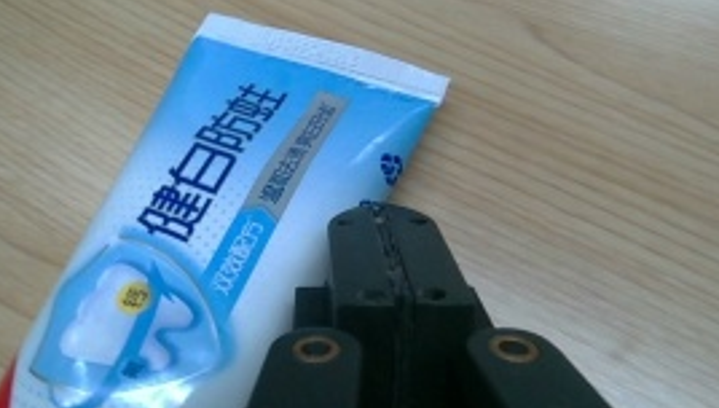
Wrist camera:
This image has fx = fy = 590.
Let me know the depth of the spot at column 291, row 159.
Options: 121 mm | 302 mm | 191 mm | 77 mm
121 mm
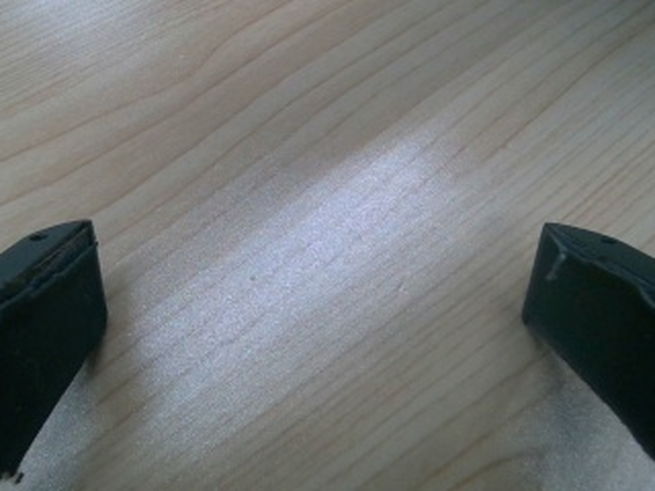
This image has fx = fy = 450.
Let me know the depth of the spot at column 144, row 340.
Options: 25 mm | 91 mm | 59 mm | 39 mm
91 mm
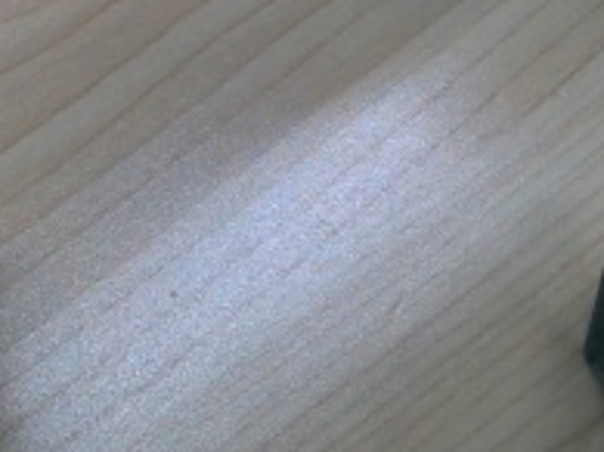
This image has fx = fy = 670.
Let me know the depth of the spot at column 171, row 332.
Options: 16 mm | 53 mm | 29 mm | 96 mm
96 mm
